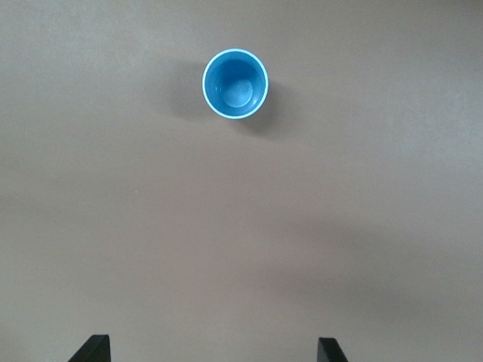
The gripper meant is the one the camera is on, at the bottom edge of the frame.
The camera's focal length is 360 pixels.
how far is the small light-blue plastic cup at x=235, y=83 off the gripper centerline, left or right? right: 0.6 centimeters
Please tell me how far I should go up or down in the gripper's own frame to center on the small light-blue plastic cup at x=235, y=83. up: 20.9 centimeters
